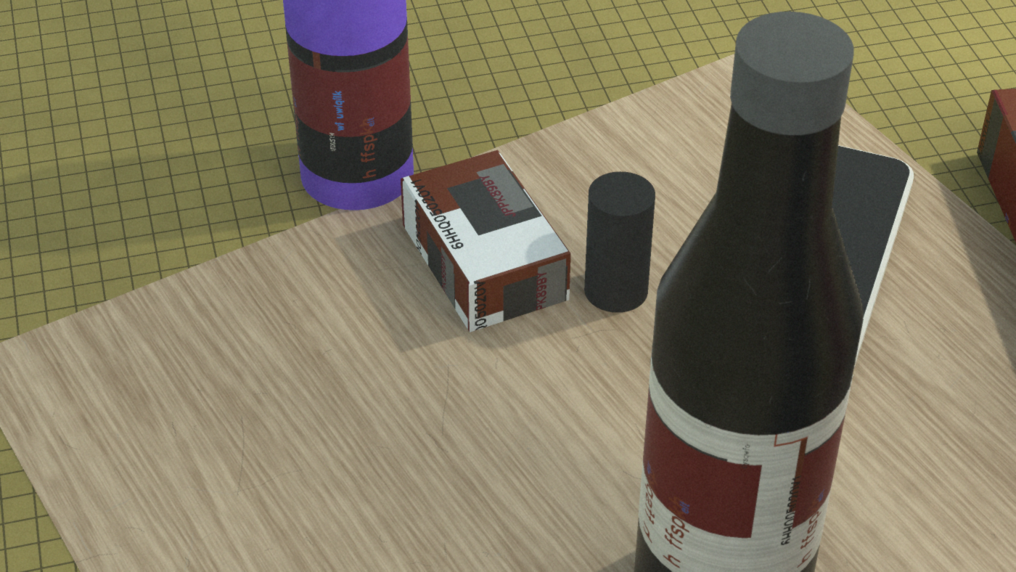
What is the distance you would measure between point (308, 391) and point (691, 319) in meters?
0.222

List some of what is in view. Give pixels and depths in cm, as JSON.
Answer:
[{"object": "box", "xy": [485, 240], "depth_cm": 71.7}]

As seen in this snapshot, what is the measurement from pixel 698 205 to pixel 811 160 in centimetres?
29.4

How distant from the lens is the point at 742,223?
1.624ft

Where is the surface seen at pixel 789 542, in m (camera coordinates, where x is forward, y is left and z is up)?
(0.569, -0.087, -0.079)

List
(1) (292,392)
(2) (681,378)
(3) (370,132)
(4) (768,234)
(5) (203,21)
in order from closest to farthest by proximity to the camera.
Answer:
(4) (768,234), (2) (681,378), (1) (292,392), (3) (370,132), (5) (203,21)

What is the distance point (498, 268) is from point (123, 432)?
0.154 metres

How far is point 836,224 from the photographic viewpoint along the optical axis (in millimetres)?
509

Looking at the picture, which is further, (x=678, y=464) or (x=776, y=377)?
(x=678, y=464)

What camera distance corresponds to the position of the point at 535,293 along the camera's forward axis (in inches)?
28.31

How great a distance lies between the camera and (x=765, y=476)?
54.1cm

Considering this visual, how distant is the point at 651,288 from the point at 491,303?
68mm

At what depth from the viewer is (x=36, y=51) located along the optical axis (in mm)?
849

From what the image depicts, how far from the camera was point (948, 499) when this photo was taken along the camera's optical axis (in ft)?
2.163

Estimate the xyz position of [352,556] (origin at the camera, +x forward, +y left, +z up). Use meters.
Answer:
(0.640, 0.054, -0.094)

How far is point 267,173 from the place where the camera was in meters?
0.787

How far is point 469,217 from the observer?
726 mm

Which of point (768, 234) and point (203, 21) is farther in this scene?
point (203, 21)
